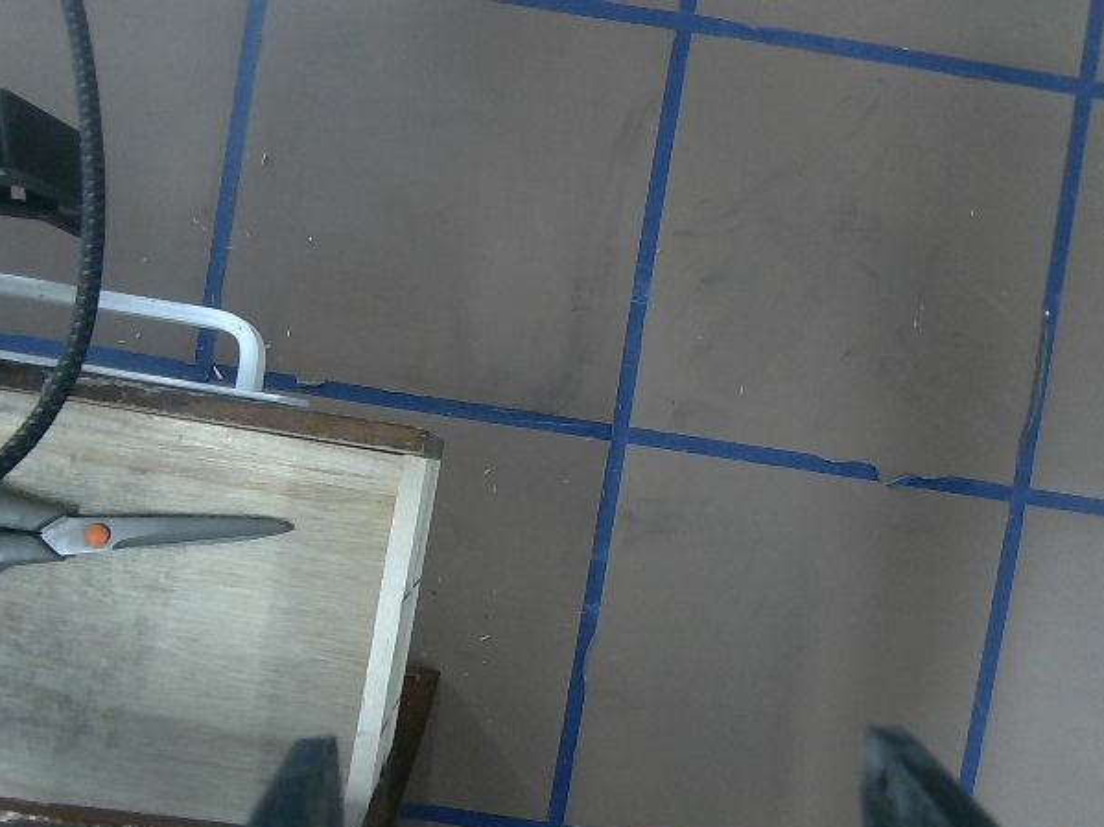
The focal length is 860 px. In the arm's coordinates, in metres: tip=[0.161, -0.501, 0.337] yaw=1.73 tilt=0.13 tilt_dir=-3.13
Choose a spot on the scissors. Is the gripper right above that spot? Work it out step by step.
Scissors: at (4, 529)
Spot straight below the gripper: (546, 559)
Gap right in the picture ≈ -0.235 m
Gap up in the picture ≈ 0.031 m
Picture right, in the arm's axes = (cos(yaw), sin(yaw)) = (cos(1.73), sin(1.73)) = (-0.159, 0.987)
Picture up, in the arm's axes = (-sin(yaw), cos(yaw)) = (-0.987, -0.159)
Move = gap right × picture right + gap up × picture up = -0.235 × (-0.159, 0.987) + 0.031 × (-0.987, -0.159) = (0.007, -0.237) m
Goal = tip + move = (0.161, -0.501) + (0.007, -0.237) = (0.168, -0.738) m
Distance to move = √(0.007² + (-0.237)²) = 0.237 m
Lined up (within 0.02 m)? 0.237 ≥ 0.02, so no
